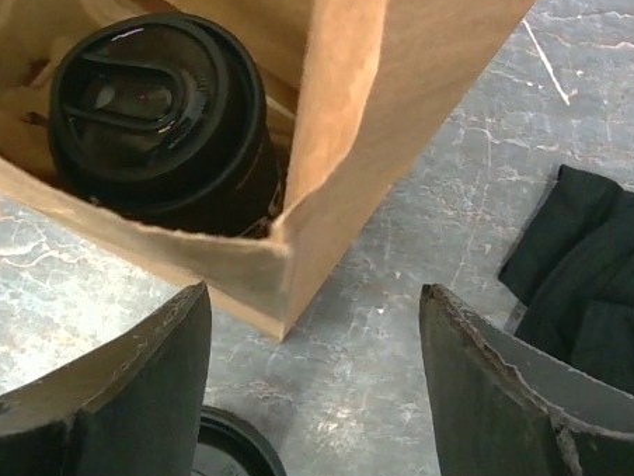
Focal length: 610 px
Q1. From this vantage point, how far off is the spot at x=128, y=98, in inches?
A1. 9

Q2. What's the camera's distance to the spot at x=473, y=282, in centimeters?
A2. 37

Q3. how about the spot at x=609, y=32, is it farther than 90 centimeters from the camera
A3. Nope

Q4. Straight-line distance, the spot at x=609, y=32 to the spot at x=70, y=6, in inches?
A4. 13

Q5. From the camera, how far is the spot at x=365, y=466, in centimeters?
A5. 35

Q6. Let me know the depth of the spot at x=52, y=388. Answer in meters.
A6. 0.09

